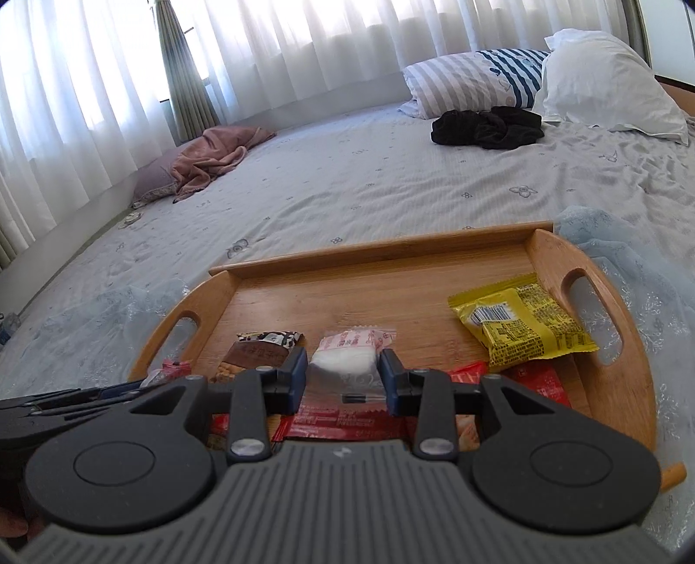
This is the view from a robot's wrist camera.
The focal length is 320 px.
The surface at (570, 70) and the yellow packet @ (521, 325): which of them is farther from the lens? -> The surface at (570, 70).
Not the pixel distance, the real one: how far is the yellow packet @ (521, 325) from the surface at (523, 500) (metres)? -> About 0.16 metres.
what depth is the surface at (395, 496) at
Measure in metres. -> About 0.04 metres.
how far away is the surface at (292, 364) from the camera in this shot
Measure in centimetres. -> About 11 centimetres.
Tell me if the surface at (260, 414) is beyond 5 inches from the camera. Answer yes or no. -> No.
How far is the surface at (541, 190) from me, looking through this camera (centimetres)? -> About 36 centimetres.
